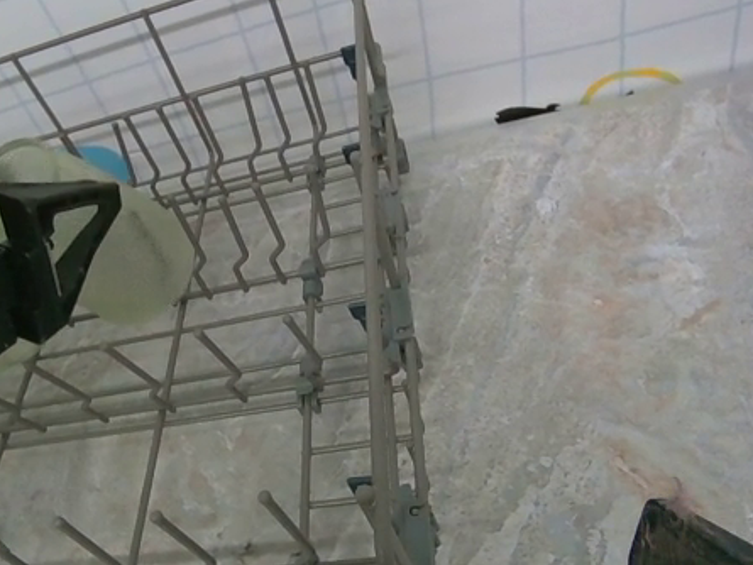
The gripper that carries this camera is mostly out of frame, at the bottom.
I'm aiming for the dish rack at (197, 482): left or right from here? left
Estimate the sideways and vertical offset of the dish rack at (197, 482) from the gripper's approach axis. left 6.2 centimeters, down 19.0 centimeters
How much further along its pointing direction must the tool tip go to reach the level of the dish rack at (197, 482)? 22.7 centimeters
